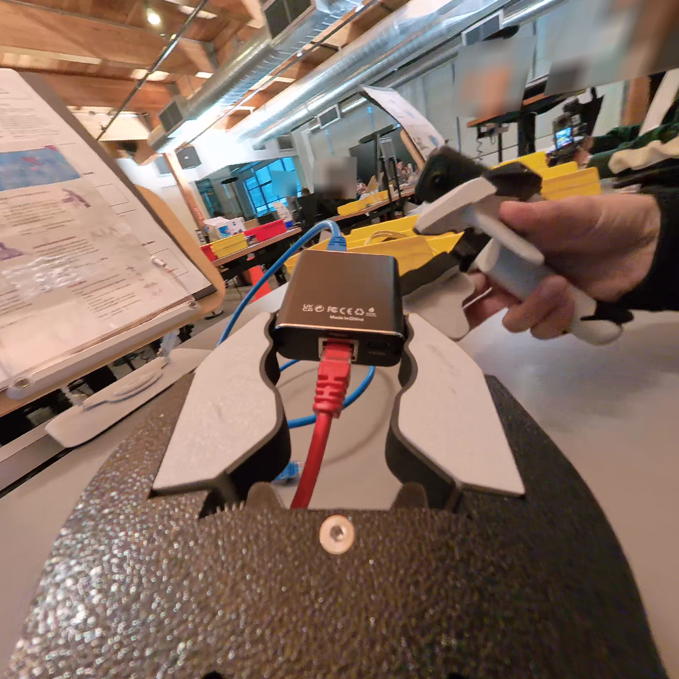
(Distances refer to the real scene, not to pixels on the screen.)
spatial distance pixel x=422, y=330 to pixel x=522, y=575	78 millimetres
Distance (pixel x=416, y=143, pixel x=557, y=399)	1151 millimetres
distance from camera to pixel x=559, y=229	171 millimetres
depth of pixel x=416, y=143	1056 millimetres
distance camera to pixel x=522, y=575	44 millimetres
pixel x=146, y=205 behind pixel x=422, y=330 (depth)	331 millimetres
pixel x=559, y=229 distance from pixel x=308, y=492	199 millimetres
